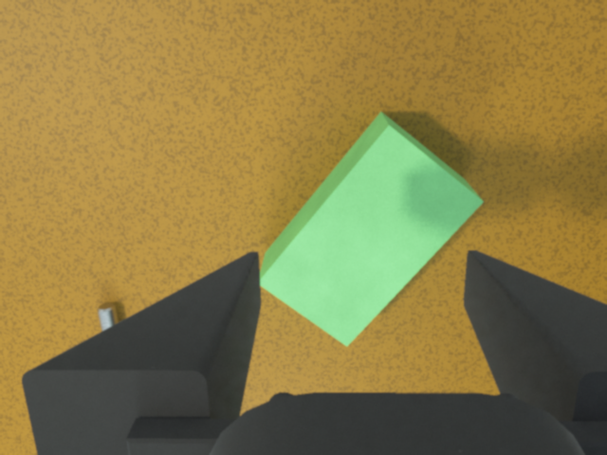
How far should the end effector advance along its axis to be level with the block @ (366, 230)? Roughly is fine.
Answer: ~0.10 meters
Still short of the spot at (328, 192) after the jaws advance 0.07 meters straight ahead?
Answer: yes
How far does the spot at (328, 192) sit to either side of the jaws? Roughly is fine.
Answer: left by 0.01 meters
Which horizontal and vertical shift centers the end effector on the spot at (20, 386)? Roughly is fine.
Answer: left by 0.20 meters, down by 0.14 meters
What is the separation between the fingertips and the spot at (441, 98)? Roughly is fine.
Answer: ~0.15 meters
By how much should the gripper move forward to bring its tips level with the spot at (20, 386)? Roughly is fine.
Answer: ~0.14 meters
